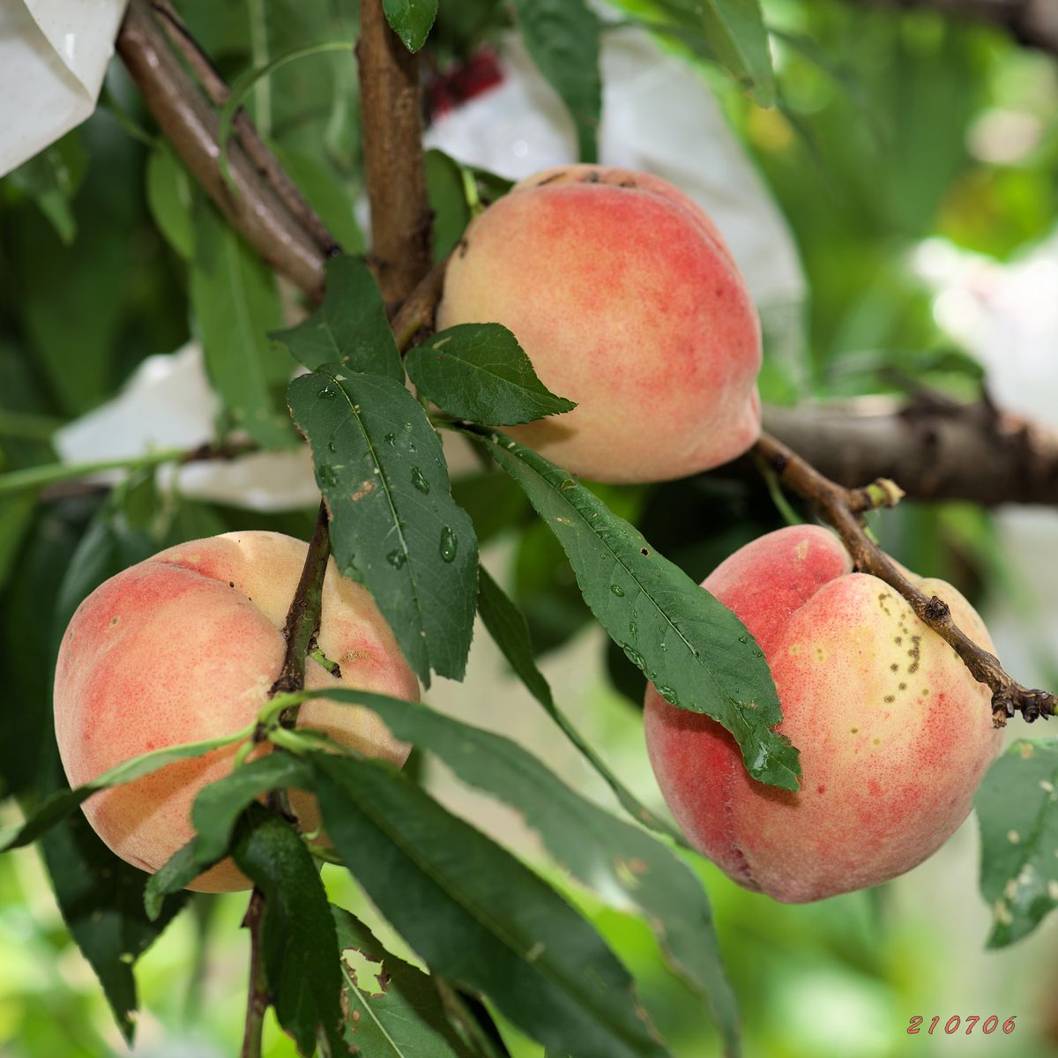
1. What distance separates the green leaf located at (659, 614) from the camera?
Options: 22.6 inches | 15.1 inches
15.1 inches
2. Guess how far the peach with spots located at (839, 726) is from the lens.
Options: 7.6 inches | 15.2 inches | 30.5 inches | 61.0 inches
15.2 inches
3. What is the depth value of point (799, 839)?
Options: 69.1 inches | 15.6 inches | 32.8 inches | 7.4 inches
15.6 inches
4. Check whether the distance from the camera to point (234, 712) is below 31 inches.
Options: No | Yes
Yes
